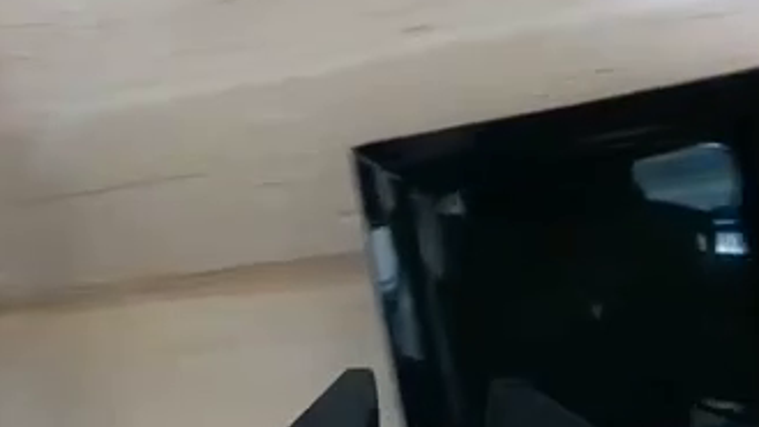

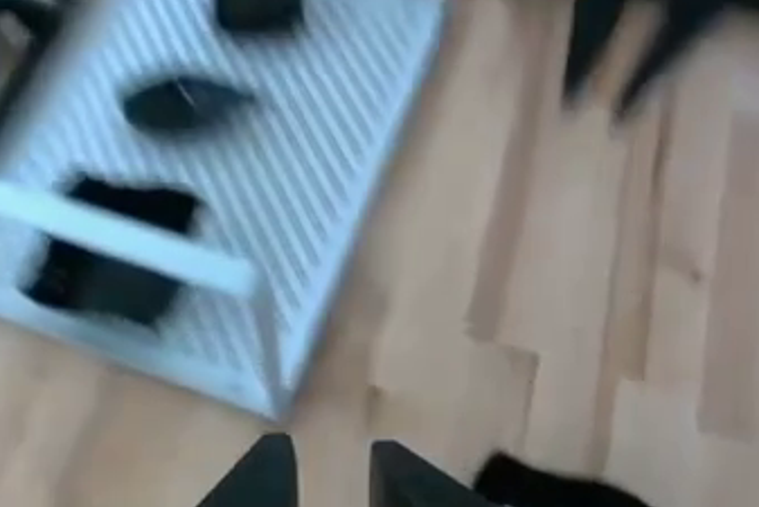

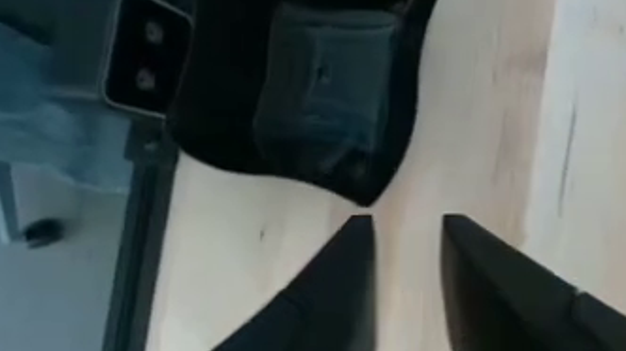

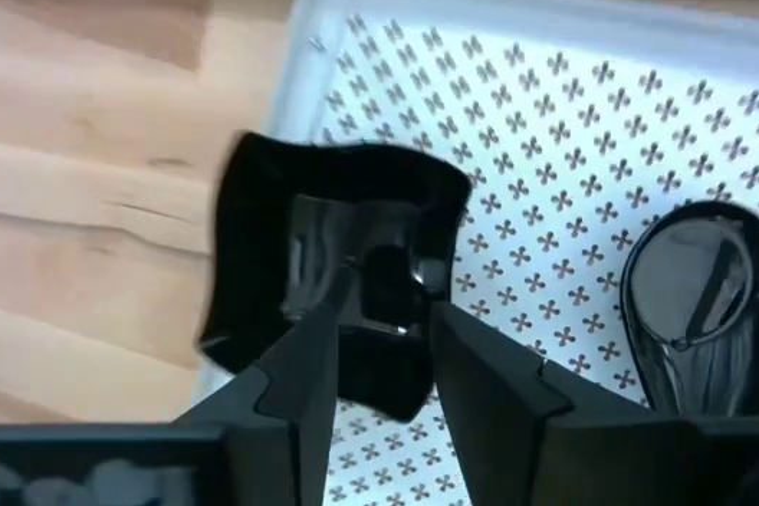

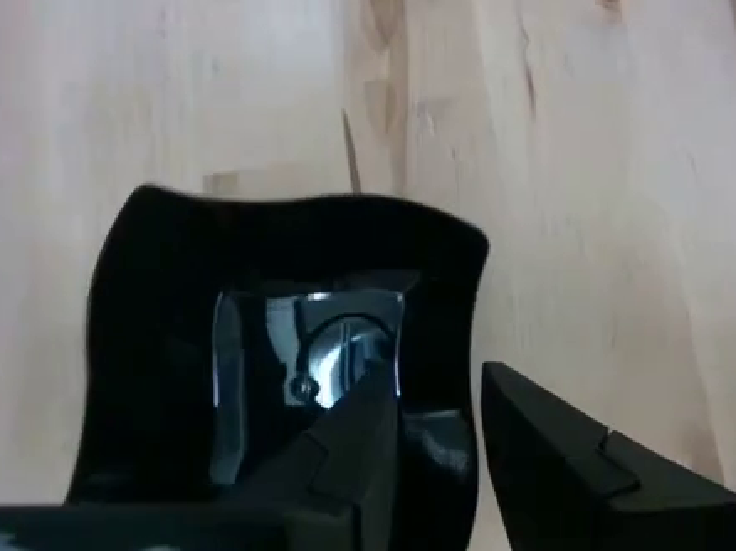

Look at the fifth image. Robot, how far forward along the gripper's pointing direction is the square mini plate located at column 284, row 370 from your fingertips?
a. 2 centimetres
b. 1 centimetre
a
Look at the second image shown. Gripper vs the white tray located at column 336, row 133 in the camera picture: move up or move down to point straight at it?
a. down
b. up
b
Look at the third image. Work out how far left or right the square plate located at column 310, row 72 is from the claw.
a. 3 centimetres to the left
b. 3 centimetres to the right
a
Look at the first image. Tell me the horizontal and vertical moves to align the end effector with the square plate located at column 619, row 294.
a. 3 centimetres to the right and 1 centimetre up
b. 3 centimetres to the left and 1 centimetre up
a
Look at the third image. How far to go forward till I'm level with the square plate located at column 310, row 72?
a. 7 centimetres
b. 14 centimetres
b
